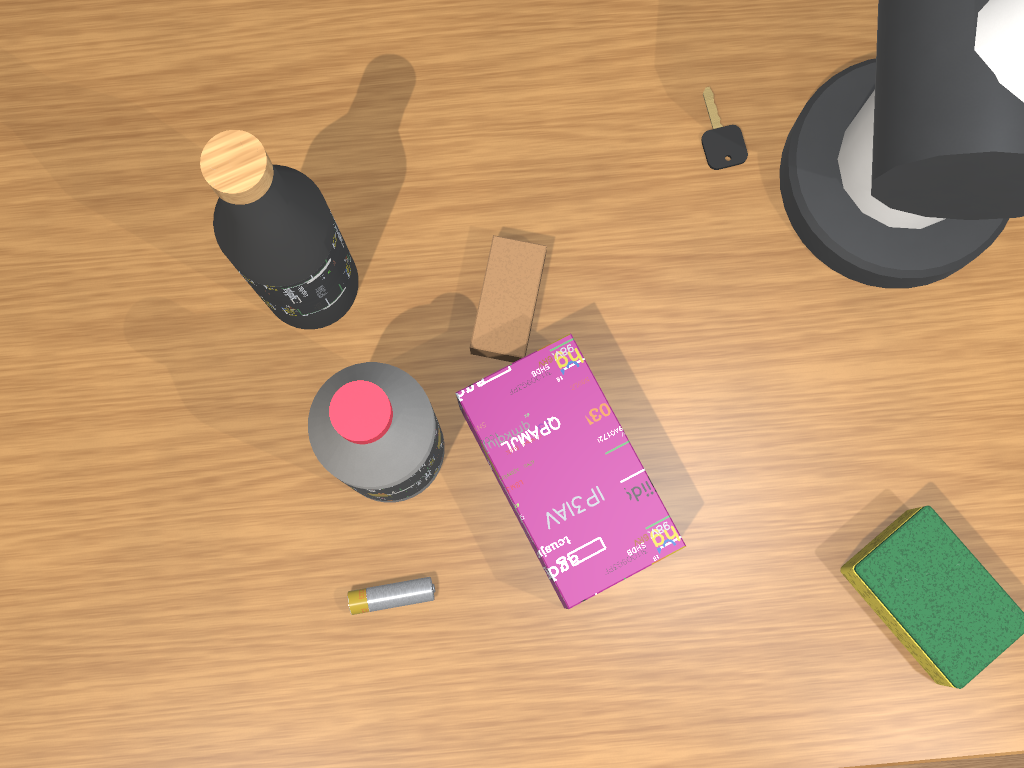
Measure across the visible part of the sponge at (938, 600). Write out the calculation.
Actual size ≈ 9.3 cm
Edge pixels: (881, 533), (991, 661)
Size in the image = √((991 − 881)² + (661 − 533)²) = 169 px
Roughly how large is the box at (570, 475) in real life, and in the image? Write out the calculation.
Actual size ≈ 13.5 cm
Edge pixels: (512, 364), (625, 578)
Size in the image = √((625 − 512)² + (578 − 364)²) = 242 px
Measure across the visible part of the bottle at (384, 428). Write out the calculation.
Actual size ≈ 6.4 cm
Edge pixels: (320, 461), (431, 406)
Size in the image = √((431 − 320)² + (461 − 406)²) = 124 px
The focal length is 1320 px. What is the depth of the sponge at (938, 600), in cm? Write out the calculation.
Distance from the camera = focal length × actual size ÷ size in the image = 1320 × 9.3 ÷ 169 = 72.6 cm
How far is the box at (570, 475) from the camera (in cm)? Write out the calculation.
Distance from the camera = focal length × actual size ÷ size in the image = 1320 × 13.5 ÷ 242 = 73.6 cm
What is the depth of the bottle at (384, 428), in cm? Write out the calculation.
Distance from the camera = focal length × actual size ÷ size in the image = 1320 × 6.4 ÷ 124 = 68.1 cm
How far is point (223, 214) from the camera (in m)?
0.654
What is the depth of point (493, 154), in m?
0.836
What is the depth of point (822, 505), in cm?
80.0
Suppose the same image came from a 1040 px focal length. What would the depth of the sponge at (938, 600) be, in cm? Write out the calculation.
Distance from the camera = focal length × actual size ÷ size in the image = 1040 × 9.3 ÷ 169 = 57.2 cm
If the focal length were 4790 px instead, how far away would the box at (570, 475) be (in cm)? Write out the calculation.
Distance from the camera = focal length × actual size ÷ size in the image = 4790 × 13.5 ÷ 242 = 267.2 cm
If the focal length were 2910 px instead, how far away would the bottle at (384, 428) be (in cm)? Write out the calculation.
Distance from the camera = focal length × actual size ÷ size in the image = 2910 × 6.4 ÷ 124 = 150.2 cm
